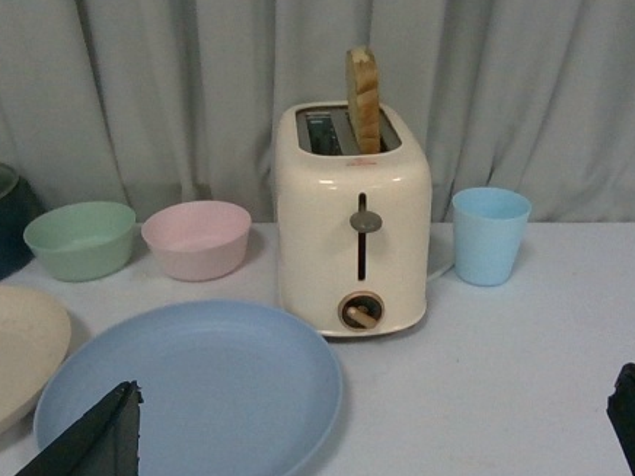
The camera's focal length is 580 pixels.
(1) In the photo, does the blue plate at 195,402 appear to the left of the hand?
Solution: yes
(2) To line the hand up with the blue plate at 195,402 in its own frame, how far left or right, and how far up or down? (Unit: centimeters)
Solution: 9.5 left, 25.8 down
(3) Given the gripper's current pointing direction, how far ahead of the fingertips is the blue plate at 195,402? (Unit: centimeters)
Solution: 26.0
